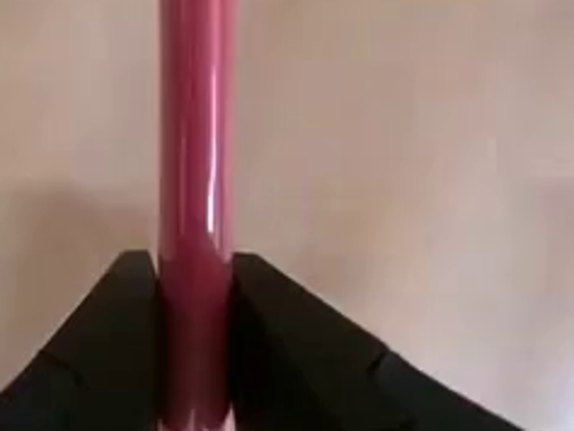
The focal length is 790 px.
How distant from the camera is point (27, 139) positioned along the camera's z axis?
6.70 inches

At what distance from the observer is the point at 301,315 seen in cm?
8.6

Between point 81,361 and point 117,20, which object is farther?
point 117,20

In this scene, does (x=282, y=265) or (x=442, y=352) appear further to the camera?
(x=442, y=352)

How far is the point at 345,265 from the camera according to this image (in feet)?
0.691

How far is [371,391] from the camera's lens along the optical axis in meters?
0.071

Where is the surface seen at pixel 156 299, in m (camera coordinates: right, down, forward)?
(-0.015, 0.009, 0.088)

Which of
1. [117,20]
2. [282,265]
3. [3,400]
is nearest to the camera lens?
[3,400]

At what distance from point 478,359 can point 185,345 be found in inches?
6.28

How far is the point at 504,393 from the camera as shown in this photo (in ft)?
0.780

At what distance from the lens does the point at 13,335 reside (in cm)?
17.5

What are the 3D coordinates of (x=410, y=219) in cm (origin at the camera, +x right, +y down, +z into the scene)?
(3.1, 0.0, 21.8)

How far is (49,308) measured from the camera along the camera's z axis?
178 millimetres

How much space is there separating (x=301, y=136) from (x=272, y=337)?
12.4cm

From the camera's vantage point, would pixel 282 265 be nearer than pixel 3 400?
No

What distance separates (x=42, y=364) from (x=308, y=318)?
29 mm

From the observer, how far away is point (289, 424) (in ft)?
0.250

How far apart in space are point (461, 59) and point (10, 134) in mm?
120

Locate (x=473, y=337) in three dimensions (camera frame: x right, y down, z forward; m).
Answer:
(0.048, 0.032, 0.231)

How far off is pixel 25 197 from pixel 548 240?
0.146 metres

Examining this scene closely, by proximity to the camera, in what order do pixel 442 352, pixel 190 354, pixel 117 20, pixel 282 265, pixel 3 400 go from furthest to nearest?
pixel 442 352
pixel 282 265
pixel 117 20
pixel 190 354
pixel 3 400

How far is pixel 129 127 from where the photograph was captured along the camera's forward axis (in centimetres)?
18.1

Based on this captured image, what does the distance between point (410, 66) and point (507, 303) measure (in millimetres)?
72
